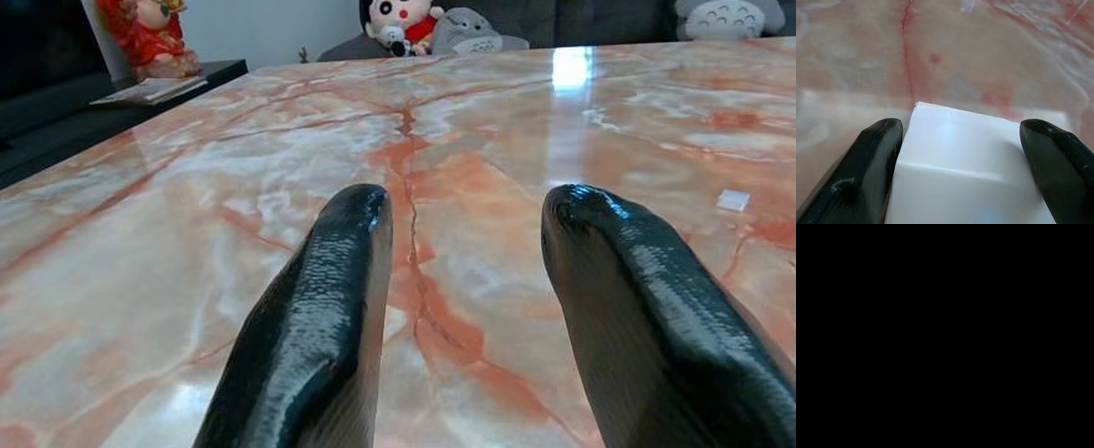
Input: Straight-line distance, the wad located at (958, 163) to the point at (822, 103)? Round it.
Output: The Euclidean distance from the wad located at (958, 163) to the point at (822, 103) measures 10 centimetres.
Input: Straight-line distance, the point at (865, 67) to the point at (937, 66)? Round it.
Output: The Euclidean distance from the point at (865, 67) to the point at (937, 66) measures 6 centimetres.
Input: Straight-line distance, the point at (816, 84) to the point at (984, 171)? Round it.
Output: The Euclidean distance from the point at (816, 84) to the point at (984, 171) measures 13 centimetres.
